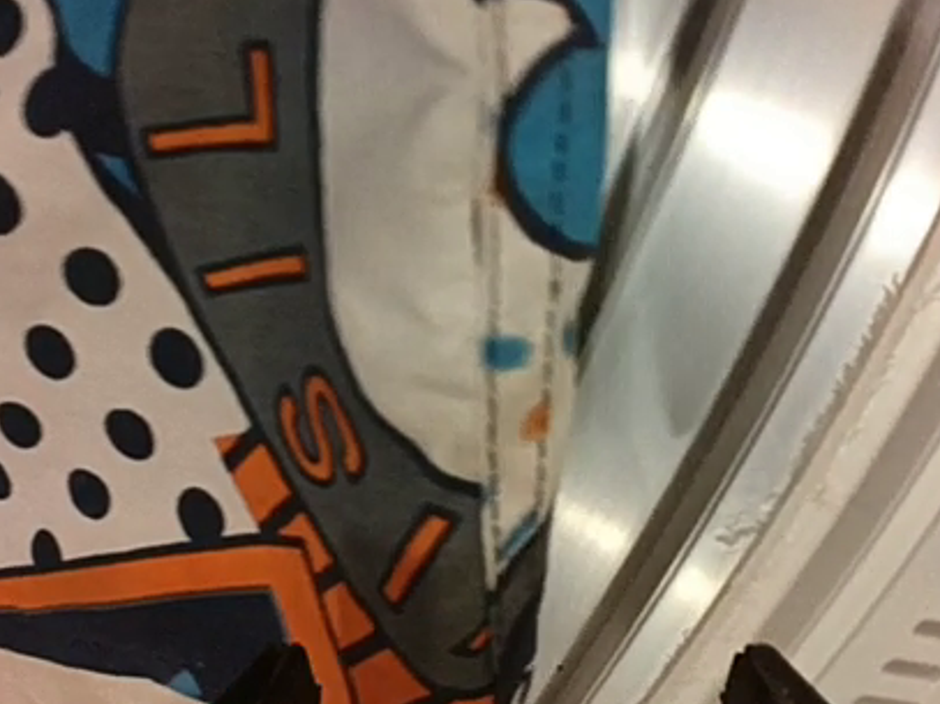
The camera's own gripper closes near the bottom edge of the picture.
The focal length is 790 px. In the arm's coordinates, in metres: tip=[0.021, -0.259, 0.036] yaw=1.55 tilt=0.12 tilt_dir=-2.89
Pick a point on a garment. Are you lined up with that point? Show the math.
Garment: pixel (195, 47)
Going straight down, the gripper lands at: (523, 590)
Gap right in the image ~ -0.044 m
Gap up in the image ~ 0.078 m
Image right, in the arm's axes = (cos(yaw), sin(yaw)) = (cos(1.55), sin(1.55)) = (0.021, 1.000)
Image up, in the arm's axes = (-sin(yaw), cos(yaw)) = (-1.000, 0.021)
Move = gap right * image right + gap up * image up = -0.044 * (0.021, 1.000) + 0.078 * (-1.000, 0.021) = (-0.079, -0.042) m
Target = tip + move = (0.021, -0.259) + (-0.079, -0.042) = (-0.058, -0.301) m
Distance to move = sqrt((-0.079)**2 + (-0.042)**2) = 0.089 m
Lined up (within 0.02 m)? 0.089 >= 0.02, so no
